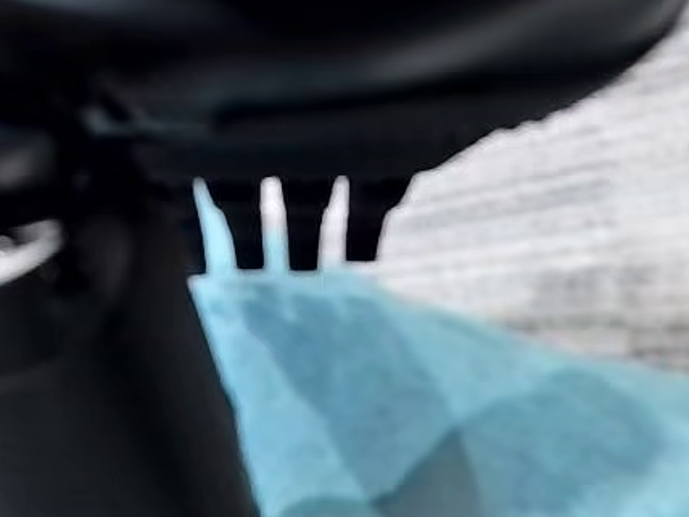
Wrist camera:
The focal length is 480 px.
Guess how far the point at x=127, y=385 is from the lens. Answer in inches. 2.6
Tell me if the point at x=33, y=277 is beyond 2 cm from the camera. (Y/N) Y
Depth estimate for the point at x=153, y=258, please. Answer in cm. 6.9
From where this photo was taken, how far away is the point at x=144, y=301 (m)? 0.067
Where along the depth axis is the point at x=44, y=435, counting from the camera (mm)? 64
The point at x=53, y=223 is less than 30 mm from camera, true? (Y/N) N
